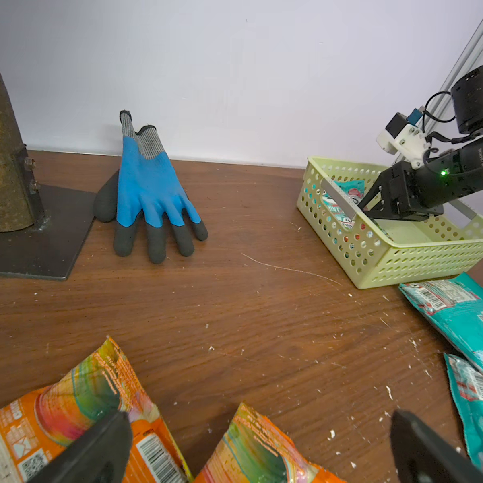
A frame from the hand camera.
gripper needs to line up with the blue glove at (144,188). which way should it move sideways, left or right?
left
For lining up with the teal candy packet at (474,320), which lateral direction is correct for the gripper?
right
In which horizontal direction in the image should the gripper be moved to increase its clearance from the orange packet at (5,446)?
right
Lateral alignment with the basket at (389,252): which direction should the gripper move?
right
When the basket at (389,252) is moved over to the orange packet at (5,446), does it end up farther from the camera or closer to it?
closer
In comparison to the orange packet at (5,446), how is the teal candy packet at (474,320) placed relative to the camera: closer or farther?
farther
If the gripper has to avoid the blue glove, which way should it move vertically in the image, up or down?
down
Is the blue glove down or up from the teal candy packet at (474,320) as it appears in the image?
up
